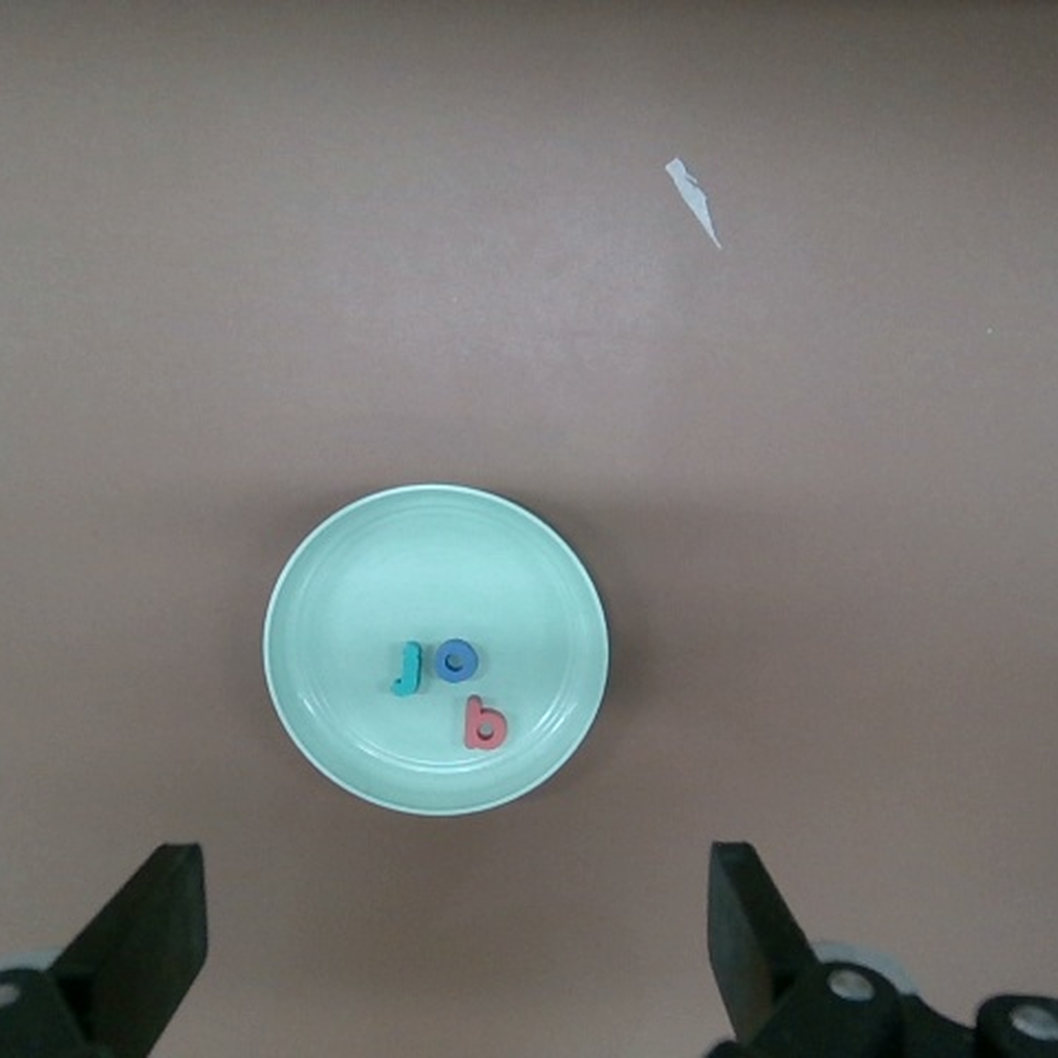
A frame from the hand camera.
camera frame is x right, y down, z forward. where is the white scrap, in meters?

[0.098, -0.192, 0.471]

